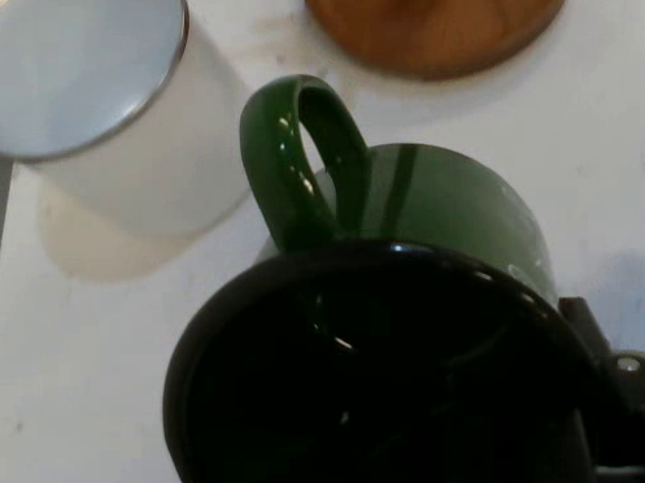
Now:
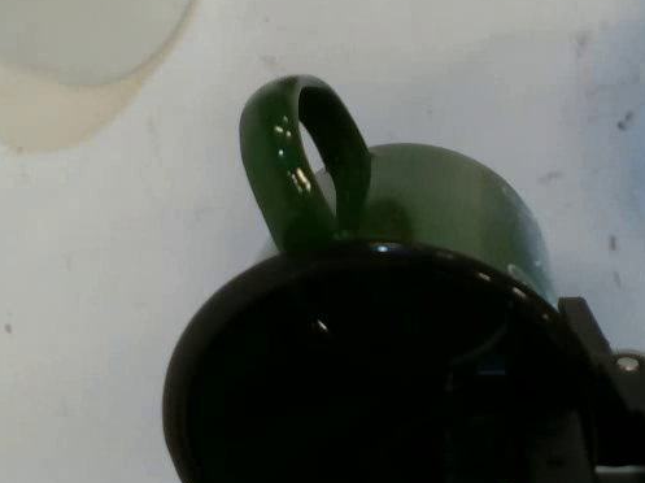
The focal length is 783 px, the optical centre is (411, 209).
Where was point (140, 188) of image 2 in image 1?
[167, 331]
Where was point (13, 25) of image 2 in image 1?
[111, 188]
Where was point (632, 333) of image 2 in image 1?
out of view
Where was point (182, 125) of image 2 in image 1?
[216, 285]
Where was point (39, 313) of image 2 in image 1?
[49, 421]
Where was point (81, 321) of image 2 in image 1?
[84, 437]
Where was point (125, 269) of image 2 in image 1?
[135, 399]
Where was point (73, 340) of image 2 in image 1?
[73, 453]
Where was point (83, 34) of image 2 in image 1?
[160, 201]
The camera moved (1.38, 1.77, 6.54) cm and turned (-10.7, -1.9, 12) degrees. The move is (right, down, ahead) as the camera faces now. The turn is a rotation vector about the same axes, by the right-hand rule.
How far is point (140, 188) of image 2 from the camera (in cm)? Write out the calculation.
Match in image 1: (167, 331)
Lens distortion: small
Without the rotation = (167, 331) rotated by (10.7, 1.9, -12) degrees = (214, 228)
Shift in x = 214 - 140 = 74 px
Pixels from centre = 214 - 411 = -197 px
Depth = (focal length * move right - pixels from centre * move ahead) / shift = (783 * 1.38 - (-197) * 6.54) / 74 = (1080.54 - (-1288.38)) / 74 = 2368.92 / 74 = 32.0 cm
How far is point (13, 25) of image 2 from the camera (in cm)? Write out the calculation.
Match in image 1: (111, 188)
Lens distortion: small
Without the rotation = (111, 188) rotated by (10.7, 1.9, -12) degrees = (123, 103)
Shift in x = 123 - 13 = 110 px
Pixels from centre = 123 - 411 = -288 px
Depth = (focal length * move right - pixels from centre * move ahead) / shift = (783 * 1.38 - (-288) * 6.54) / 110 = (1080.54 - (-1883.52)) / 110 = 2964.06 / 110 = 26.9 cm
